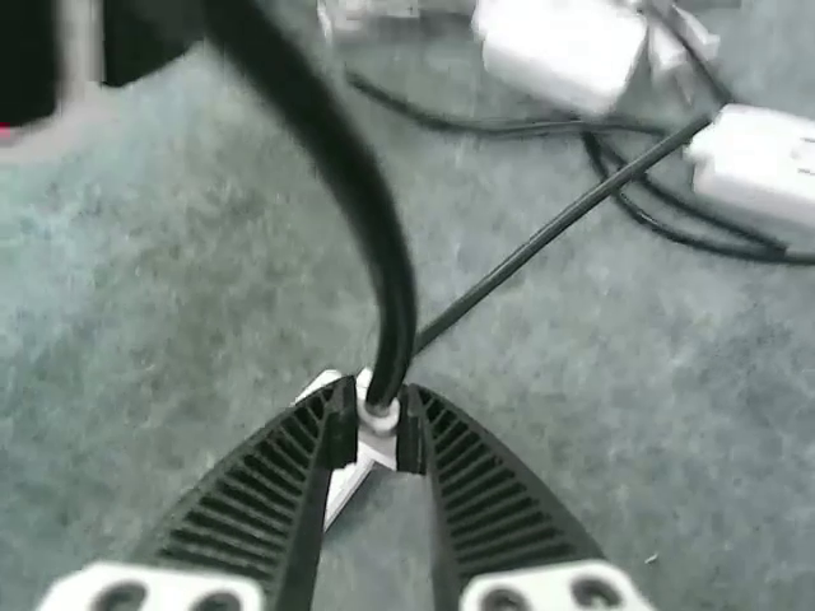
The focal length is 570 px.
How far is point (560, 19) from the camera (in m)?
0.19
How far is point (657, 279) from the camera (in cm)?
20.1
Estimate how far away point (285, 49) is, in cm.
6.7
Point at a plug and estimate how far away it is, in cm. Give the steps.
Location: (754, 155)
Opposite edges: (745, 209), (769, 110)
Apparent size = sqrt((769 - 745)^2 + (209 - 110)^2) = 102 px
Actual size ≈ 3.4 cm
Depth = focal length * actual size / apparent size = 570 * 3.4 / 102 = 19.0 cm
